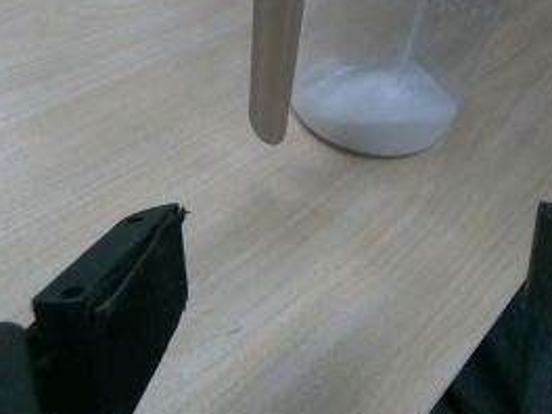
How far is the surface at (369, 254) beyond the surface at (433, 19) as seen from the camera, in m?
0.022 m
Say whether the surface at (5, 130) sits closer to the lens than the surface at (452, 312) does.
a) No
b) Yes
a) No
Range to the surface at (226, 166)?
a) 0.103 m
b) 0.186 m
b) 0.186 m
How far from the camera would you say the surface at (254, 76) is?
a) 1.559 m
b) 0.711 m
c) 0.148 m
d) 0.325 m
c) 0.148 m
Tell me how far it is between the surface at (226, 166) and the surface at (452, 312).
a) 0.065 m
b) 0.102 m
b) 0.102 m
The surface at (187, 47) — depth?
a) 0.235 m
b) 1.480 m
c) 0.434 m
d) 0.802 m
a) 0.235 m
